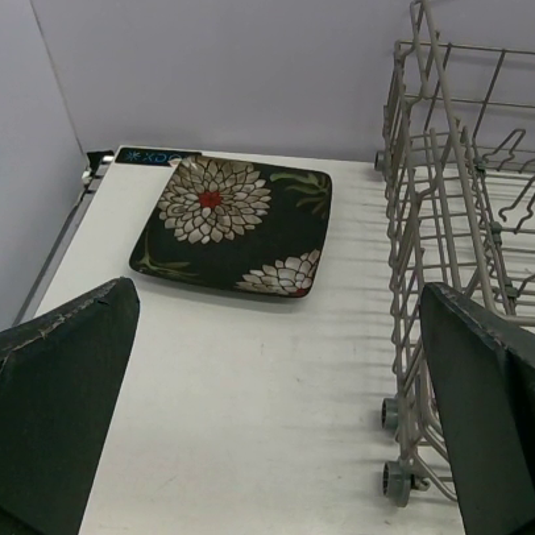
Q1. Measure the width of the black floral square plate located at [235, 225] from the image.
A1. Probably around 19.5 centimetres.

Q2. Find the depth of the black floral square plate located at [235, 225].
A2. It's about 58.6 centimetres away.

